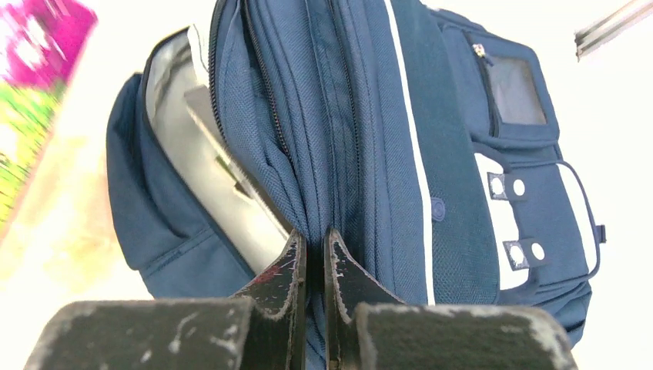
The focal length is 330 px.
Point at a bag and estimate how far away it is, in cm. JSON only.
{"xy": [359, 150], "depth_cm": 14.6}
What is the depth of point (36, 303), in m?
0.24
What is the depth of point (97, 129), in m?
0.29
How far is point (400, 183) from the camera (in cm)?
15.5
